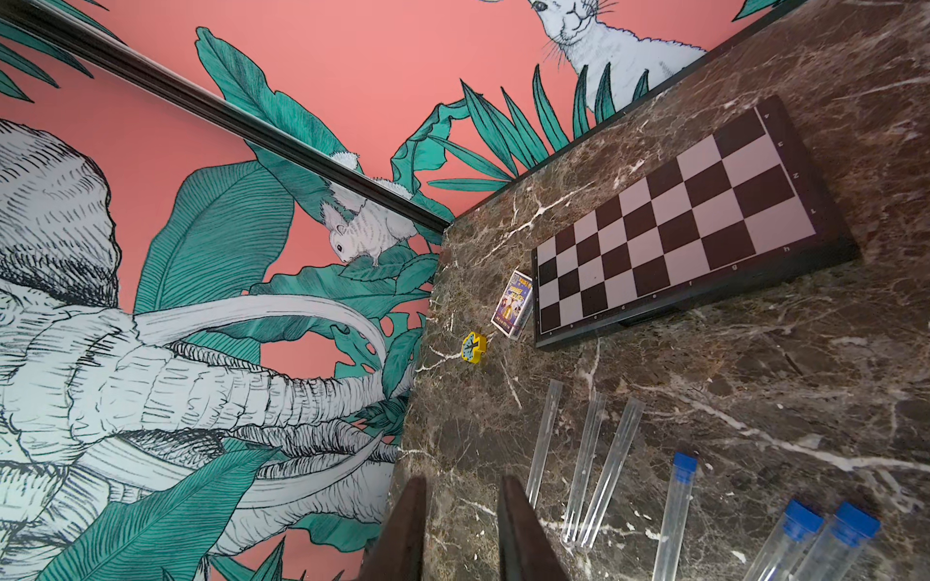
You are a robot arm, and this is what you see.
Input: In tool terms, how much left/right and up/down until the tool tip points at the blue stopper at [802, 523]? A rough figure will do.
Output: Roughly 217 mm right and 123 mm down.
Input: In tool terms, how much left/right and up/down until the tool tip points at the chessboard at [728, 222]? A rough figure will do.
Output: Roughly 225 mm right and 18 mm up.
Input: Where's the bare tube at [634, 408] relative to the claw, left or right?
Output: Should be right.
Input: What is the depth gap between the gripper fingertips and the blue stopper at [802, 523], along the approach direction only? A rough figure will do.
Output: Looks like 64 mm.
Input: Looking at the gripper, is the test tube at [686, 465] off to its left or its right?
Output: I'm going with right.
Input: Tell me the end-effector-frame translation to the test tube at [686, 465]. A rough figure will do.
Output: Move 185 mm right, 146 mm down and 122 mm forward.
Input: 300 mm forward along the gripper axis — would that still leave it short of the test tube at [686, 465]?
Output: No
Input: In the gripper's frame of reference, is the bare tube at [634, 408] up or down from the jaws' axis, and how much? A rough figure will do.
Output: The up/down offset of the bare tube at [634, 408] from the tool axis, in the gripper's frame, is 142 mm down.
